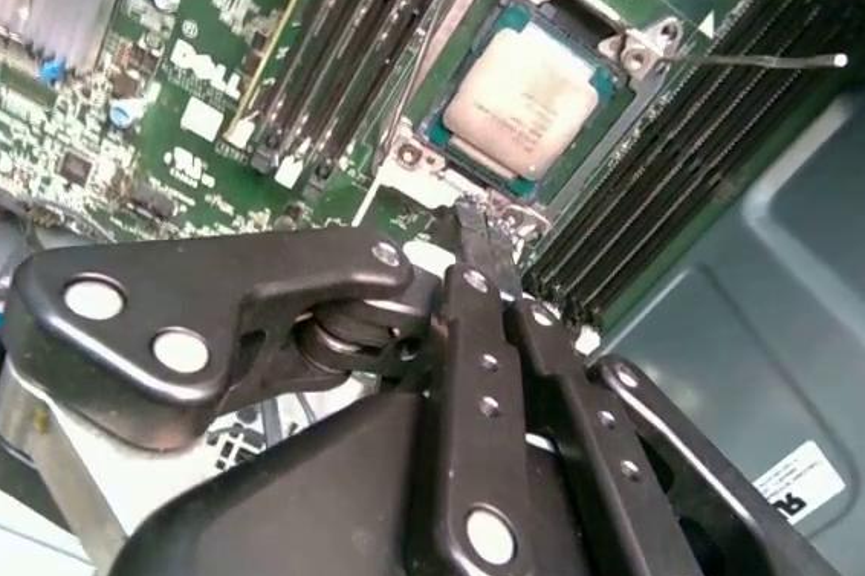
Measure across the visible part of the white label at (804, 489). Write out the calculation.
Physical span: about 1.5 cm
Edge pixels: (782, 460), (818, 508)
Span in pixels = sqrt((818 - 782)^2 + (508 - 460)^2) = 60 px
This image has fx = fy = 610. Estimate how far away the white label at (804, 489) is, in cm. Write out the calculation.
Depth = focal length * physical span / span in pixels = 610 * 1.5 / 60 = 15.2 cm
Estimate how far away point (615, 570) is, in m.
0.07
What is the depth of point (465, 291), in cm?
11.2
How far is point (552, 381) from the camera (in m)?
0.10
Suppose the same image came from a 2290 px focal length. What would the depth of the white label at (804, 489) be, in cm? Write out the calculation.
Depth = focal length * physical span / span in pixels = 2290 * 1.5 / 60 = 57.2 cm
